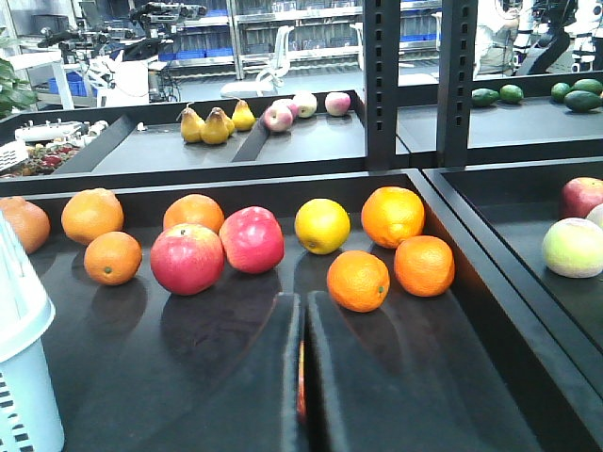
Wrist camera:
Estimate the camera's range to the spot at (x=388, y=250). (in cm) about 68.8 cm
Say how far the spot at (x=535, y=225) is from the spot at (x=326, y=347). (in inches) about 29.1 in
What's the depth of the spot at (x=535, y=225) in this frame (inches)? about 28.9 in
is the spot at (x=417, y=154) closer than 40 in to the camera yes
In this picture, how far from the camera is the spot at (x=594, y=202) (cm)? about 67.4 cm
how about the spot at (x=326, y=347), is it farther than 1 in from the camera yes
